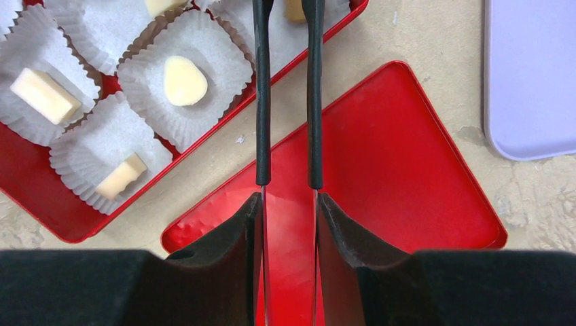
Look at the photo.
Swiping the red lid @ (403, 186) away from the gripper: left or right, from the camera's view?
A. right B. left
A
If the tray @ (30, 183) slid sideways at a constant speed, which way, right or left, would get it out of the photo sooner?
A. left B. right
A
